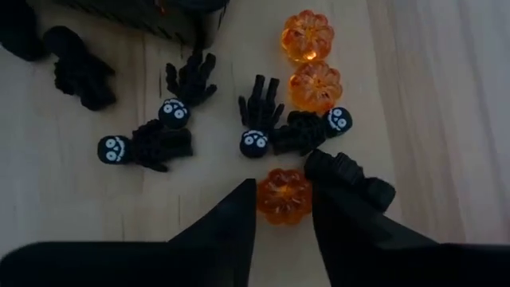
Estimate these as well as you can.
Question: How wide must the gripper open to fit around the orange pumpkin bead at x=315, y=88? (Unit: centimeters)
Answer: 2.2 cm.

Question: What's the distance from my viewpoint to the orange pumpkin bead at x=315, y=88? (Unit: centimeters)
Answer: 11.1 cm.

